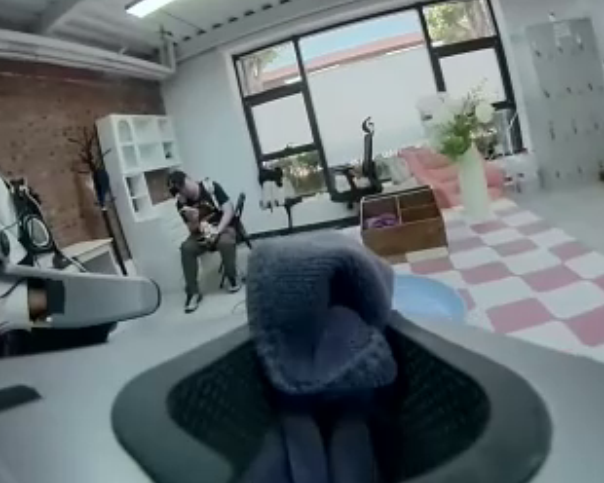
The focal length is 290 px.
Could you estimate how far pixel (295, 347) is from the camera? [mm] Roughly 82 mm from the viewpoint.
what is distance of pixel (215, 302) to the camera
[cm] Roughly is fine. Approximately 254 cm.
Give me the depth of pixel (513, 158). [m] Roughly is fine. The depth is 2.74 m.
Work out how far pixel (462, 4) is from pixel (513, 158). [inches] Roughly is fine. Around 82 in, point to point.
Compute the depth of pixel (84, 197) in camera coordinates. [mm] The depth is 2672 mm.
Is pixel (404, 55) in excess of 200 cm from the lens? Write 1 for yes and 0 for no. 1
